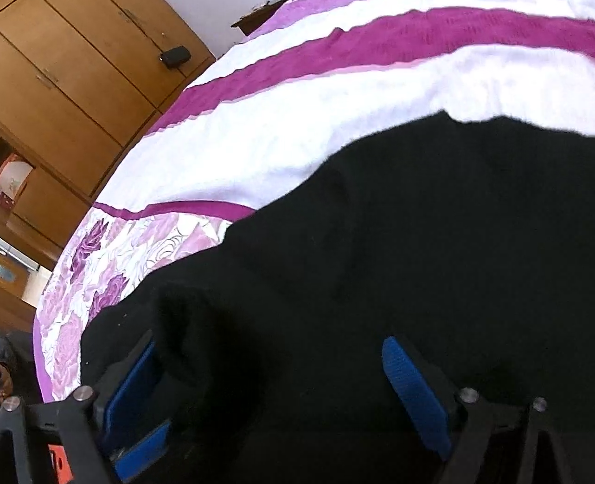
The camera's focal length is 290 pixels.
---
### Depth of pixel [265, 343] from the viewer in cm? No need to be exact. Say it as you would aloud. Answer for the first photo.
Thirteen centimetres.

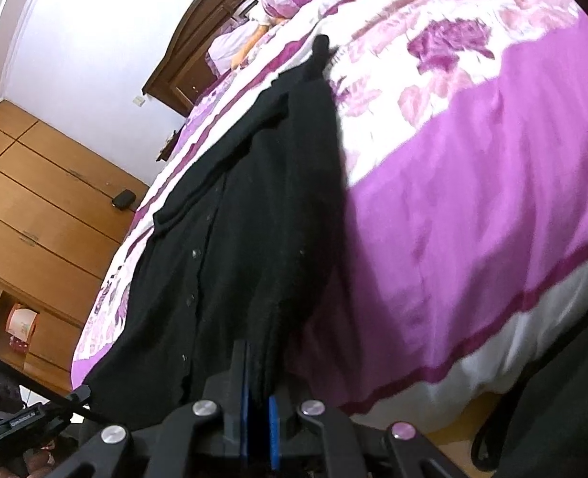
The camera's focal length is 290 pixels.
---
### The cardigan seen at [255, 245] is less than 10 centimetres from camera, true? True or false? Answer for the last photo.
False.

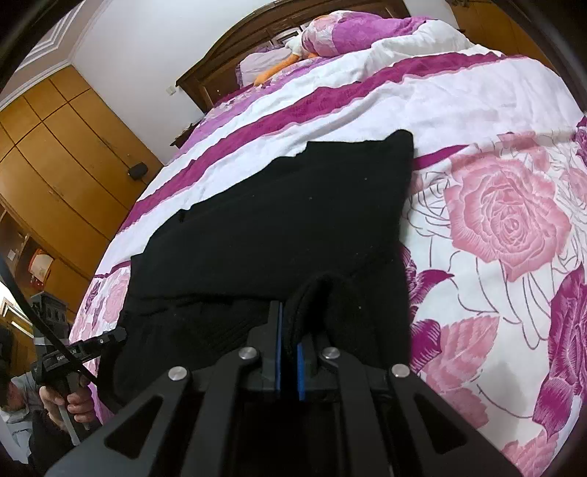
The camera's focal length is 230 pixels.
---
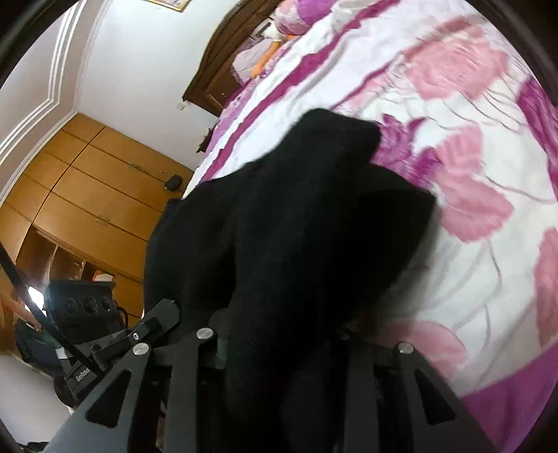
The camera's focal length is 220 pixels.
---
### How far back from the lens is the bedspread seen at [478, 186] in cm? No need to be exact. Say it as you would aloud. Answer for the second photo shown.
Twelve centimetres.

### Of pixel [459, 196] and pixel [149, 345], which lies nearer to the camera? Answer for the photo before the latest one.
Pixel [459, 196].

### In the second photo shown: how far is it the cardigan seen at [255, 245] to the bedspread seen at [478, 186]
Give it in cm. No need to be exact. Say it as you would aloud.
Seventeen centimetres.

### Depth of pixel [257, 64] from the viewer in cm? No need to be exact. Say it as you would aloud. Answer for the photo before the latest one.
One hundred twenty-three centimetres.

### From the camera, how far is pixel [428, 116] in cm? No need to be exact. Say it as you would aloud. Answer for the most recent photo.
Ten centimetres.

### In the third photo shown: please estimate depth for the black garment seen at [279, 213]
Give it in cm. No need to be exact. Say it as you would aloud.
Eighteen centimetres.

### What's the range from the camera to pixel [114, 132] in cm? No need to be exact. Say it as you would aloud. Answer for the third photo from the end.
Two hundred twenty-five centimetres.

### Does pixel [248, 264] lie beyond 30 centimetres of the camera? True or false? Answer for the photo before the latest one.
False.

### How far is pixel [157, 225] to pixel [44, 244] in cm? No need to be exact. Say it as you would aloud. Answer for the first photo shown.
One hundred sixty-nine centimetres.

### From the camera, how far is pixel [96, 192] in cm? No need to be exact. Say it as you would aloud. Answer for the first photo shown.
One hundred forty-three centimetres.

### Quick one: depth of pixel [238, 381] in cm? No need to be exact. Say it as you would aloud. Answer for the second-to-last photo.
Six centimetres.

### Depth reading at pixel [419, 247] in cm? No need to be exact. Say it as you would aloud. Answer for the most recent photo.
Nine centimetres.

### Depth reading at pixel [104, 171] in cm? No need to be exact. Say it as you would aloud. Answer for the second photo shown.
Two hundred thirty-four centimetres.

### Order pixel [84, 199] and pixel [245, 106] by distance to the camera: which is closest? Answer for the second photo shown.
Pixel [245, 106].

